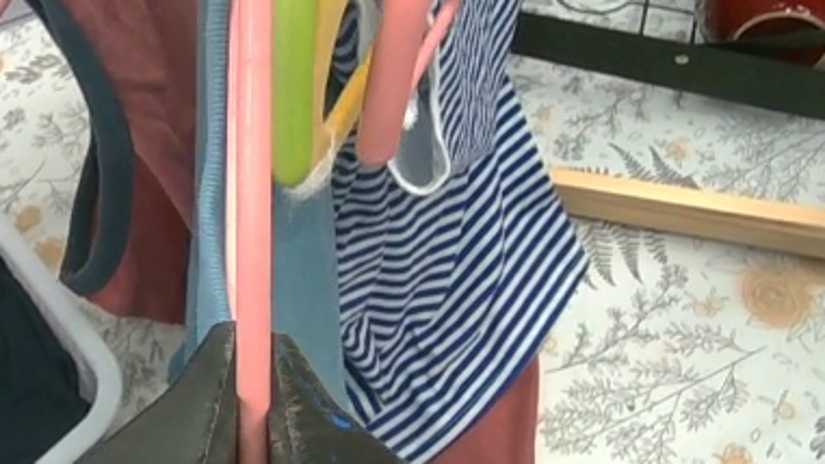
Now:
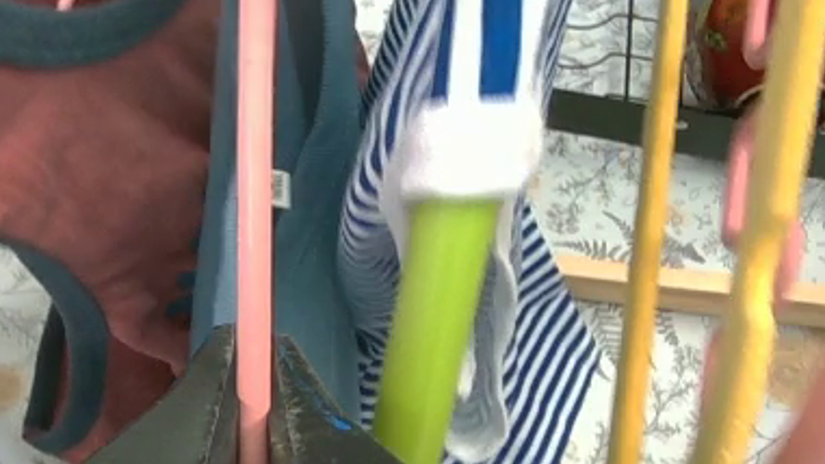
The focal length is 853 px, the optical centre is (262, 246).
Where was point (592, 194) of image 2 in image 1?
[599, 127]
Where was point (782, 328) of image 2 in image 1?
[771, 255]
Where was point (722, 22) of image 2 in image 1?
out of view
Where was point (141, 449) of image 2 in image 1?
on the gripper
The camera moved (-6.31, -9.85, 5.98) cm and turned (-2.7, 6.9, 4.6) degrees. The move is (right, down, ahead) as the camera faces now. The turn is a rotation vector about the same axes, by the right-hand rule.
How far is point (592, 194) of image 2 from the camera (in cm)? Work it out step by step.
Match in image 1: (599, 127)
Lens distortion: small
Corrected for the turn = (599, 127) rotated by (2.7, -6.9, -4.6) degrees = (476, 69)
Parallax in y = 69 - 194 = -125 px
Pixels from centre = 69 - 246 = -177 px
Depth = (focal length * move down - pixels from centre * move ahead) / parallax = (853 * (-9.85) - (-177) * 5.98) / (-125) = (-8402.05 - (-1058.46)) / (-125) = -7343.59 / (-125) = 58.7 cm
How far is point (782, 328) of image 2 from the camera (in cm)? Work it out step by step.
Match in image 1: (771, 255)
Lens distortion: small
Corrected for the turn = (771, 255) rotated by (2.7, -6.9, -4.6) degrees = (639, 181)
Parallax in y = 181 - 328 = -147 px
Pixels from centre = 181 - 246 = -65 px
Depth = (focal length * move down - pixels from centre * move ahead) / parallax = (853 * (-9.85) - (-65) * 5.98) / (-147) = (-8402.05 - (-388.7)) / (-147) = -8013.35 / (-147) = 54.5 cm
